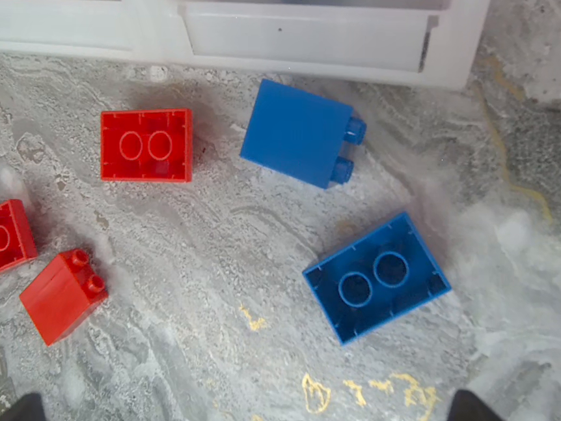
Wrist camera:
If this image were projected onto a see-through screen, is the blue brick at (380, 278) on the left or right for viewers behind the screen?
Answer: left
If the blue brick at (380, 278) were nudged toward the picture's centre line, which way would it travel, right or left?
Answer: left
